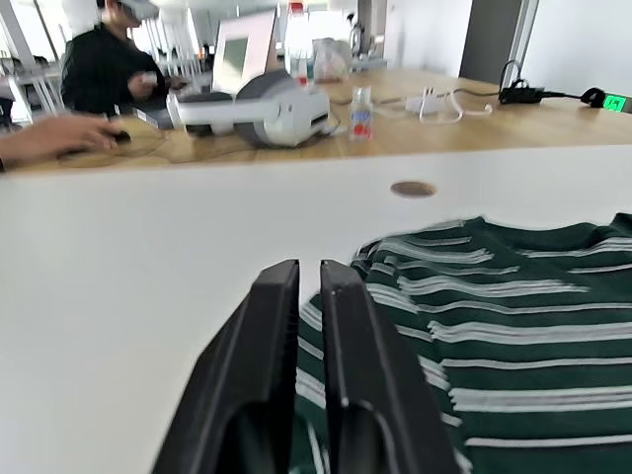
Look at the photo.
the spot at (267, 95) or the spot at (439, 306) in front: the spot at (439, 306)
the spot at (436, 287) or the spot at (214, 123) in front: the spot at (436, 287)
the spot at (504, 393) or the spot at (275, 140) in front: the spot at (504, 393)
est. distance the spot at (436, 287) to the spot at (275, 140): 35 cm
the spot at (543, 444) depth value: 11 cm
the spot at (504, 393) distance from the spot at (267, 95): 43 cm
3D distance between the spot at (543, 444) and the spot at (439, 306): 7 cm
